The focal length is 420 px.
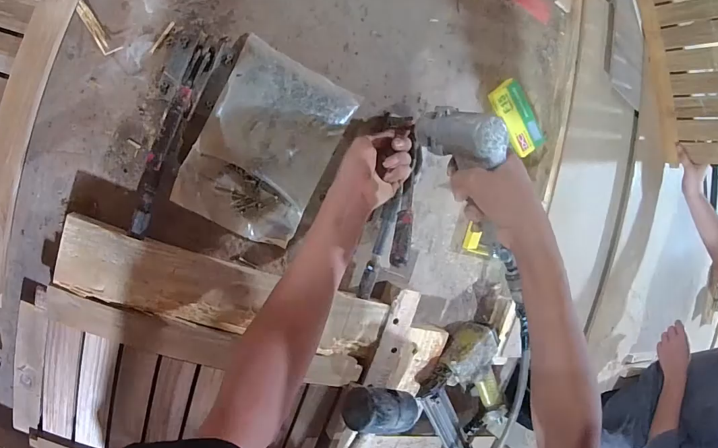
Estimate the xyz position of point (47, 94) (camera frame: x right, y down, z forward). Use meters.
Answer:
(-0.374, -0.143, 0.377)

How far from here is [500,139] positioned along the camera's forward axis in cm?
38.2

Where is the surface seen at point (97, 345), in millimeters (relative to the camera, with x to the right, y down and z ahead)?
(-316, 161, 424)

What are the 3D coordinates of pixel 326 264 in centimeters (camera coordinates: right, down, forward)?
(-3.2, 4.1, 41.9)

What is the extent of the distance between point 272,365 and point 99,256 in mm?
238

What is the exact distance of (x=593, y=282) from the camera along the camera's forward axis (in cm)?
75.2

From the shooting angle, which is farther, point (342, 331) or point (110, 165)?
point (342, 331)

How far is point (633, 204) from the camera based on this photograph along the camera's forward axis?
2.460ft

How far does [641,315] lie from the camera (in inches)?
34.09

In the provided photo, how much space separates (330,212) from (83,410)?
1.420 feet

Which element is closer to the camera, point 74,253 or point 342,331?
point 74,253

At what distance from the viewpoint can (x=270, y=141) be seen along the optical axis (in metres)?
0.471

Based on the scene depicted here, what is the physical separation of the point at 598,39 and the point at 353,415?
0.801 meters

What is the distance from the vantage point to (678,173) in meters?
0.812

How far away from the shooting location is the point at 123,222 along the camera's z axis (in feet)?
1.448

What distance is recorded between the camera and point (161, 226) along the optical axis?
46.0 centimetres

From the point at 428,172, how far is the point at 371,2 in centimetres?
26.1

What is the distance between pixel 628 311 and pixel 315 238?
809 mm

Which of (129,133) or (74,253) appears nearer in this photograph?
(74,253)

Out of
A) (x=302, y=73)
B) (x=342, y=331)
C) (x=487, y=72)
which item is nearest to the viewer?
(x=302, y=73)

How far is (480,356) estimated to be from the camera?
0.623m

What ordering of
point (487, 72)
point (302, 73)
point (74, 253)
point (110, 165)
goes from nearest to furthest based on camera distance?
point (74, 253)
point (110, 165)
point (302, 73)
point (487, 72)

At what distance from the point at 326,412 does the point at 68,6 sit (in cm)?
63.4
